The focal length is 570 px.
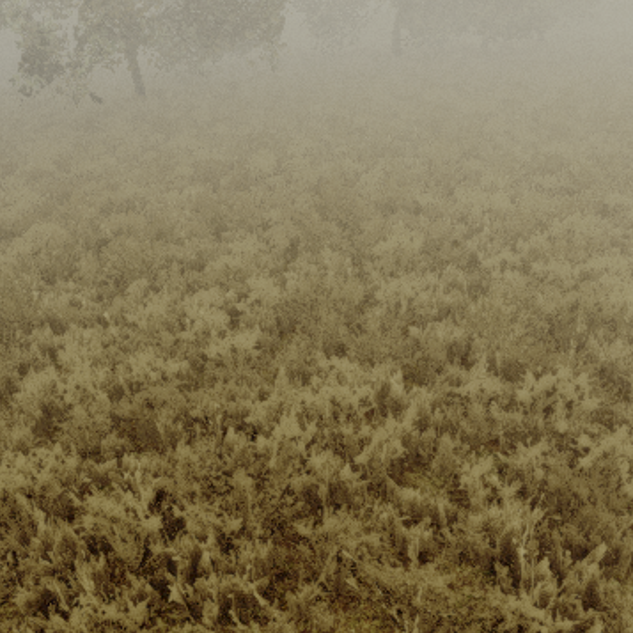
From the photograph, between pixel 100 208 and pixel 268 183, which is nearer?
pixel 100 208

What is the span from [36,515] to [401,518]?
259 cm

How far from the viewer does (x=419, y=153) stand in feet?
43.5

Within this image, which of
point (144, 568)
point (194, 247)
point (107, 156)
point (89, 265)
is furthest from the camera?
point (107, 156)

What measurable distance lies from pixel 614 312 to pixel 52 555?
5.48 m

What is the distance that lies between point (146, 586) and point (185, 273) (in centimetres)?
510

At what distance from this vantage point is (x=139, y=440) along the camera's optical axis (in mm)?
5048

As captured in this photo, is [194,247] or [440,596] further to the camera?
[194,247]

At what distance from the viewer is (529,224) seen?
8.08m

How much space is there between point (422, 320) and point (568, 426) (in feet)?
7.14

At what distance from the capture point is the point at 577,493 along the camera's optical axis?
3.95 m

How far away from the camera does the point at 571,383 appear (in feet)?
15.8

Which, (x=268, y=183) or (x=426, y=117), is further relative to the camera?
(x=426, y=117)

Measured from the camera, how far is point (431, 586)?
306cm

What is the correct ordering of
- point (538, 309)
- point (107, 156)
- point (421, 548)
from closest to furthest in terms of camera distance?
point (421, 548) → point (538, 309) → point (107, 156)

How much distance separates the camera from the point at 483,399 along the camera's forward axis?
519 centimetres

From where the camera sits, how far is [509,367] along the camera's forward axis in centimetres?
569

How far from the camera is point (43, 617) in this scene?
11.2 feet

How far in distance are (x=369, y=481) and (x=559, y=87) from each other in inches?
680

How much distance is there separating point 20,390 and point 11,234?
524 cm

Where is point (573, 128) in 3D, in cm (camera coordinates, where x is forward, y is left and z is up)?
(1361, -557, 411)

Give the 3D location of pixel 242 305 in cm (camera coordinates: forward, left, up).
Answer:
(647, 88, 11)

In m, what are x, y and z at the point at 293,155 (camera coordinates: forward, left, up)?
(12.60, 0.57, 3.49)
